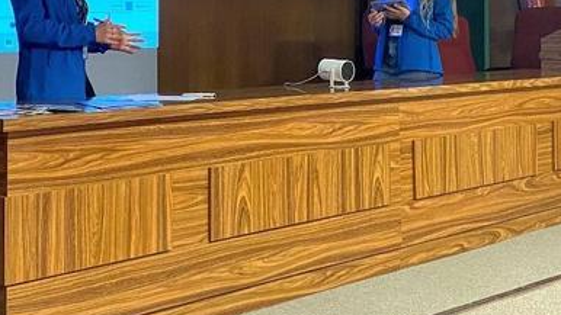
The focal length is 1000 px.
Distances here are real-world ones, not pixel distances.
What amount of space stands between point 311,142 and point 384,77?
1.26 metres

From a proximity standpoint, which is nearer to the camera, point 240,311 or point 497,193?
point 240,311

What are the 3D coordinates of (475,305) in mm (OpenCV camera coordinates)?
(679, 516, 3524)

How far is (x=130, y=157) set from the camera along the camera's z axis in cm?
298

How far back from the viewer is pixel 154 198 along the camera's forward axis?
10.0ft

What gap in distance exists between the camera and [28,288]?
8.97 feet

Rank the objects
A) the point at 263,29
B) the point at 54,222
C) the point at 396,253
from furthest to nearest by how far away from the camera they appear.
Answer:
1. the point at 263,29
2. the point at 396,253
3. the point at 54,222

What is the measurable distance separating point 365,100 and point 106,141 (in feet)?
3.93

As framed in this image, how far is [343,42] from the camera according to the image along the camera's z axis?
8053 millimetres

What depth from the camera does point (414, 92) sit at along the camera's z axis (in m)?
3.98

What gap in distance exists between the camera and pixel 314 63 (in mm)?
7843

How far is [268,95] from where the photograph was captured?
355 cm

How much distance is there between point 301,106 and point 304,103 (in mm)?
21

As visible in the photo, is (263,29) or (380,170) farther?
(263,29)

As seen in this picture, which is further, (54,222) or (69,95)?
(69,95)

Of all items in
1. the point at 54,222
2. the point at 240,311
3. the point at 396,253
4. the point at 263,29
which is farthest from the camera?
the point at 263,29

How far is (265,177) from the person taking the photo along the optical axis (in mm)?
3396

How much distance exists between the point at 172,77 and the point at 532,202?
299cm

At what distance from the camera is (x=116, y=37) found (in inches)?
143

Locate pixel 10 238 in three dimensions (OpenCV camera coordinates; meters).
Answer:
(-0.73, 0.22, 2.68)

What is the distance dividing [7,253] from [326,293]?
133 centimetres

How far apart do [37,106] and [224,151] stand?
629mm

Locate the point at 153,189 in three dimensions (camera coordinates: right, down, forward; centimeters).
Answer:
(-39, 10, 304)
